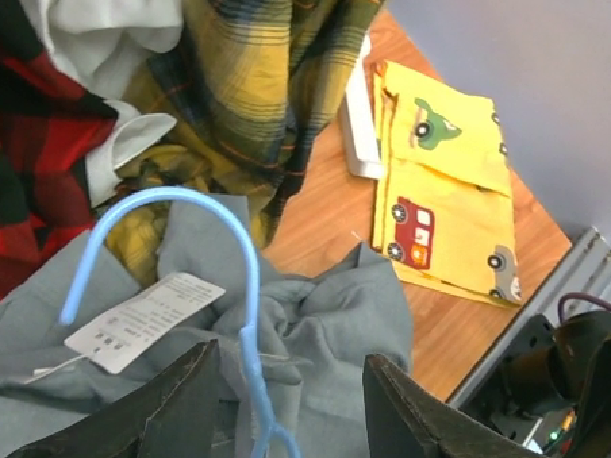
Please estimate the fingertips' distance from the plaid shirt at (252, 83). Answer: 20.5 cm
